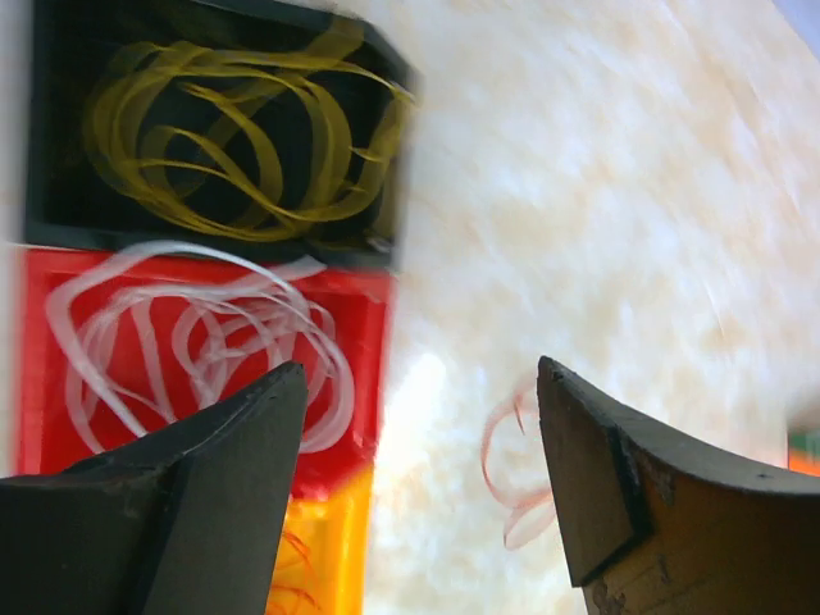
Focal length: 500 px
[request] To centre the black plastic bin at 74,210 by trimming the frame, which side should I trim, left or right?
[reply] right
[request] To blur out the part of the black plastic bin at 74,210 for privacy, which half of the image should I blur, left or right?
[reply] left
